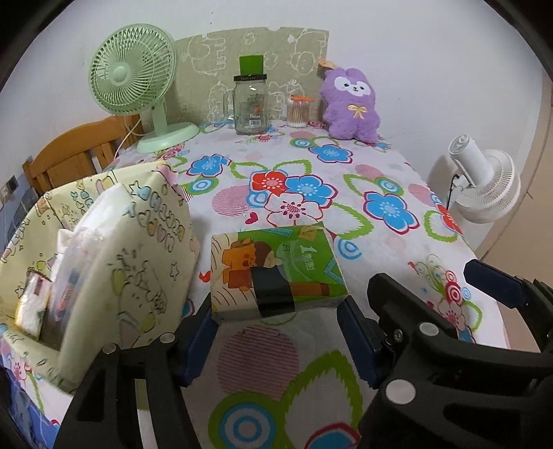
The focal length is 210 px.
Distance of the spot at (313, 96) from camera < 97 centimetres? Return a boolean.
true
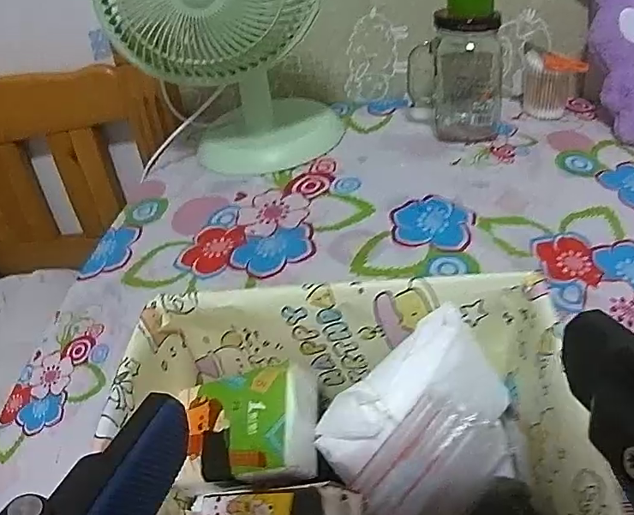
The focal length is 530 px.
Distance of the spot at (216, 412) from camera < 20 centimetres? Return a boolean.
false
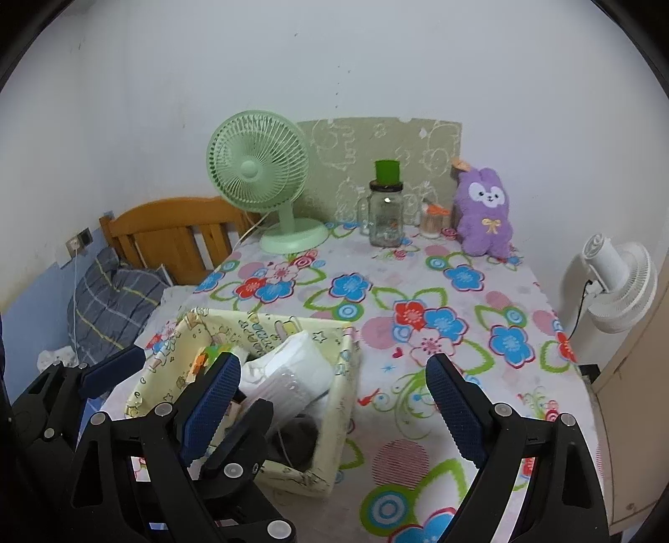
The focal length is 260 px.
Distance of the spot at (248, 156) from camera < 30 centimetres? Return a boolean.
false
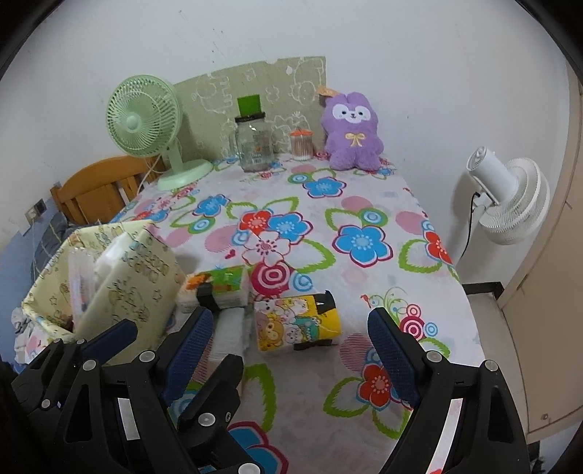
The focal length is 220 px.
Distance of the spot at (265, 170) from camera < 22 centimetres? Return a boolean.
false
